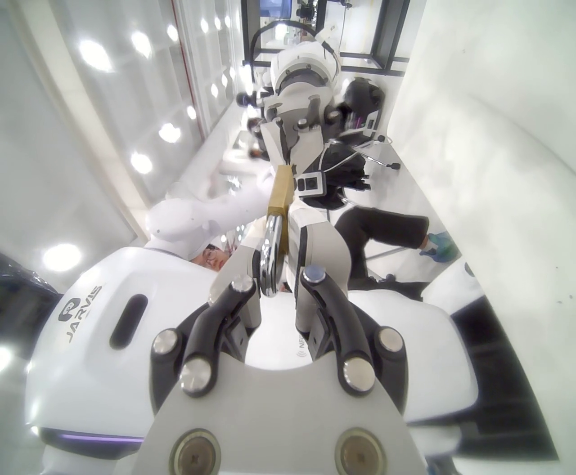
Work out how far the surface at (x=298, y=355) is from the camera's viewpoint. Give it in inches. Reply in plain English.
From the viewpoint of this photo, the surface at (x=298, y=355) is 11.0 inches away.
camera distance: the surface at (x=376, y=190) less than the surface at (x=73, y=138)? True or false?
True
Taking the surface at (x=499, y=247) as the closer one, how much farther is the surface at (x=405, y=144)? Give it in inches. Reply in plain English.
Depth-wise, the surface at (x=405, y=144) exceeds the surface at (x=499, y=247) by 7.9 inches.
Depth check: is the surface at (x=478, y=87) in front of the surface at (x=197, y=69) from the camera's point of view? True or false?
True
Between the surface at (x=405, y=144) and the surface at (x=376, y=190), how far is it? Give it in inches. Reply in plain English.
The distance of the surface at (x=376, y=190) from the surface at (x=405, y=144) is about 68.9 inches.
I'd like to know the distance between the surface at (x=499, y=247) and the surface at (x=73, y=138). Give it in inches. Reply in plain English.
The distance of the surface at (x=499, y=247) from the surface at (x=73, y=138) is about 183.4 inches.
